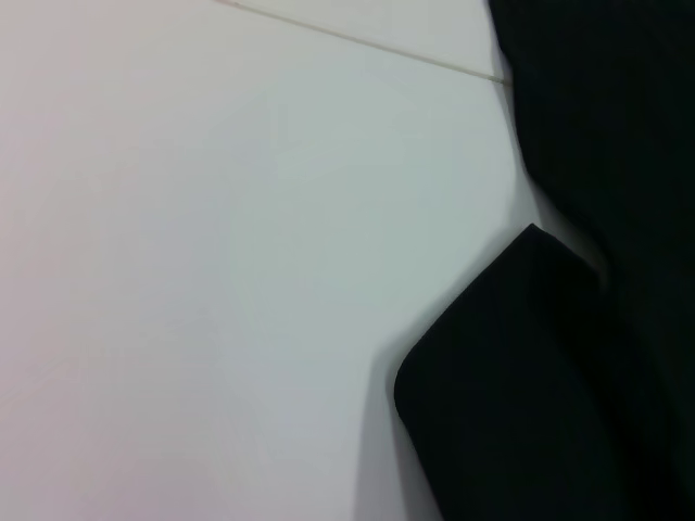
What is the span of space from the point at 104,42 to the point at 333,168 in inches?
4.63

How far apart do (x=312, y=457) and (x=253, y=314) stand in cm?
5.7

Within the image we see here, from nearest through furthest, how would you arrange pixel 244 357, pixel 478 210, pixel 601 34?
pixel 244 357 → pixel 478 210 → pixel 601 34

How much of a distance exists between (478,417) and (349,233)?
0.090 m

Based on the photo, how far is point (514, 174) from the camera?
1.091 feet

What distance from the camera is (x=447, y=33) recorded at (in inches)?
14.87

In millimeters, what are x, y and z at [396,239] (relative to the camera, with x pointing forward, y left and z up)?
(282, -24, 11)

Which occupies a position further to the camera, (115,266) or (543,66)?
(543,66)

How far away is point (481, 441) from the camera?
0.254 m

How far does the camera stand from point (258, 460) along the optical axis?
0.226m

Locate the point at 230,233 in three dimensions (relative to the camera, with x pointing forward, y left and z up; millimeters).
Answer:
(262, 43, 12)

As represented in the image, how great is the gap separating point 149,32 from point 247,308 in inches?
5.90

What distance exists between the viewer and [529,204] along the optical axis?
1.070 feet

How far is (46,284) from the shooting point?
23.4 centimetres

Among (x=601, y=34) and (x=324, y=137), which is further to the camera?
(x=601, y=34)

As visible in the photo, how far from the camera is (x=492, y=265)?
0.981 ft

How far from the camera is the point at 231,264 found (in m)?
0.256

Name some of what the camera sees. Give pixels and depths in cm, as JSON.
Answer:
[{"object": "sleeve", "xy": [512, 380], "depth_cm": 27.4}]
